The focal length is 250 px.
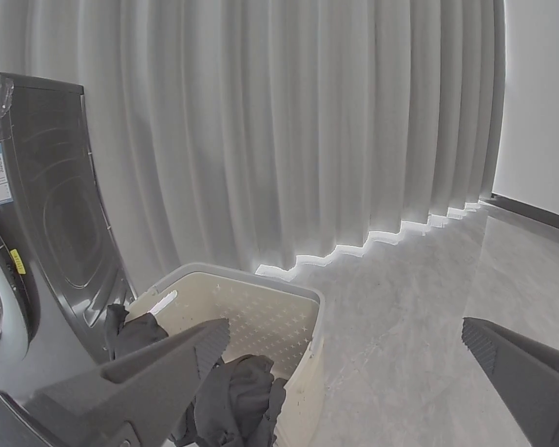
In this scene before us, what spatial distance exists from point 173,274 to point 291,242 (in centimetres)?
57.1

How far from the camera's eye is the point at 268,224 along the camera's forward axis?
1.062 m

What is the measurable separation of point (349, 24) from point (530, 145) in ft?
4.718

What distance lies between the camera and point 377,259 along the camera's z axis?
3.749ft

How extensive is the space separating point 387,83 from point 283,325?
1.062 meters

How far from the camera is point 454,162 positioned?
3.953 feet

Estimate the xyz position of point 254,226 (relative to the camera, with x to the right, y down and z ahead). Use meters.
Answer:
(-0.104, 0.014, 1.065)

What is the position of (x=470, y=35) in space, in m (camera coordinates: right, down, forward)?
(1.032, -1.076, 0.921)

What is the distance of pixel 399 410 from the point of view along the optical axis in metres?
0.517

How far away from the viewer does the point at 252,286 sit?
0.577 m

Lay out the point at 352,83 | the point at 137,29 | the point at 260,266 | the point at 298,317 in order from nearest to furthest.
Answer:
the point at 298,317 < the point at 137,29 < the point at 352,83 < the point at 260,266

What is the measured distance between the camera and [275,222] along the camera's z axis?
1049 millimetres

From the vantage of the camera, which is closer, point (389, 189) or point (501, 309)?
point (501, 309)

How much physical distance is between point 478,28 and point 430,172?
3.190ft

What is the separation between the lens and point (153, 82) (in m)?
0.719

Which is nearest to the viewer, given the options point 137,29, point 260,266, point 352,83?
point 137,29

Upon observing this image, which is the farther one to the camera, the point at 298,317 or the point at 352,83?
the point at 352,83

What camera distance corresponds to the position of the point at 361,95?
3.019 ft

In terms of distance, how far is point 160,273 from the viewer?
3.354 feet

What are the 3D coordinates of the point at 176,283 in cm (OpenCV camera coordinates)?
(-24.9, 14.3, 60.8)

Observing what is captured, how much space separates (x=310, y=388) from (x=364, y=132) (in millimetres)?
936

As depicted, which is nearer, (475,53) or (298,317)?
(298,317)

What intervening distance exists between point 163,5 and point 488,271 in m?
1.641
